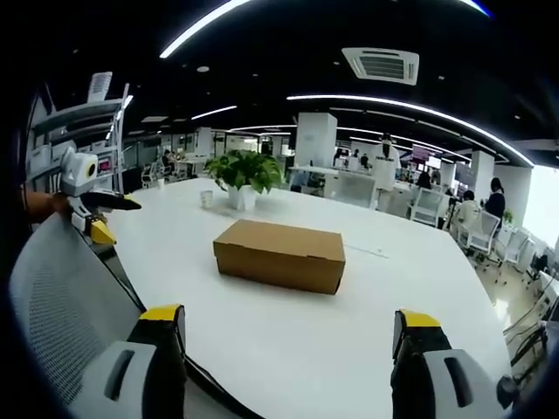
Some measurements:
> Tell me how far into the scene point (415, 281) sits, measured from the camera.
17.1 inches
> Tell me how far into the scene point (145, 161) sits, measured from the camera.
194.0 inches
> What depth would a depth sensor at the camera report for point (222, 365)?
8.4 inches
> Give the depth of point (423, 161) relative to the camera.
100.4 inches
